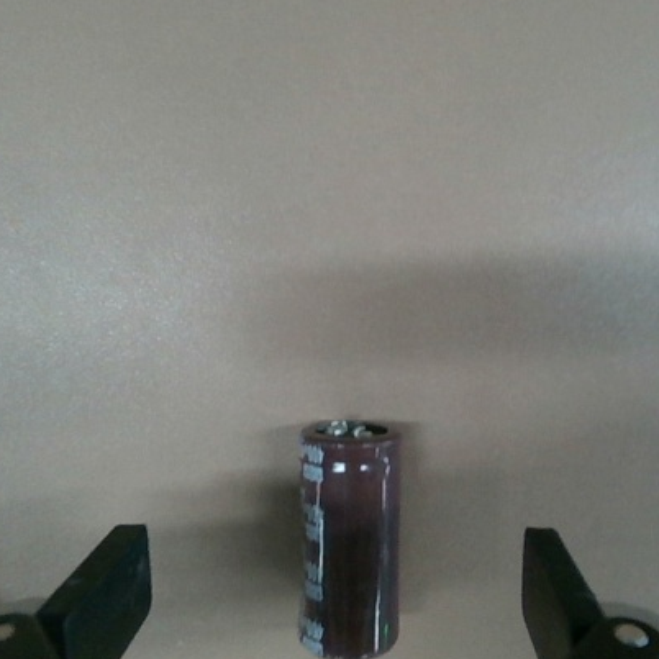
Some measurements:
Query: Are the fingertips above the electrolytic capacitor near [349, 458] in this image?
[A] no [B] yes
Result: A
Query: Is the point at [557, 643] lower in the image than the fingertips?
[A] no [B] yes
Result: B
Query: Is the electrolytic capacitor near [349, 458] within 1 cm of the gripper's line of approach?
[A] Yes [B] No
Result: B
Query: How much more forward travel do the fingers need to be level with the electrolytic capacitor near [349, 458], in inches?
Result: 0.4 in.
